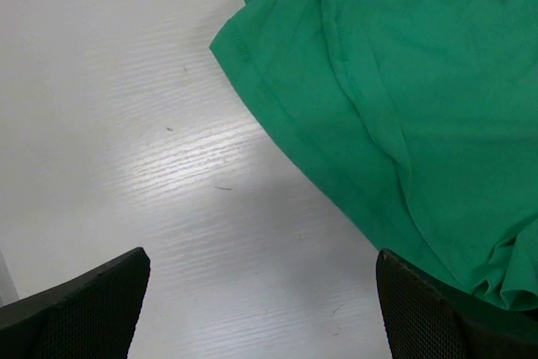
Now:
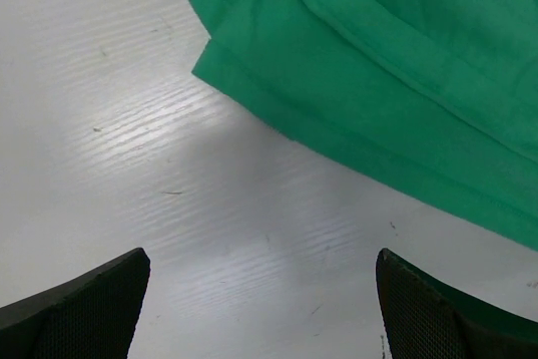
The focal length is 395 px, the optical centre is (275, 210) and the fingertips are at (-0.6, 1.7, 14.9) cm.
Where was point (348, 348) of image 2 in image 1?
[362, 353]
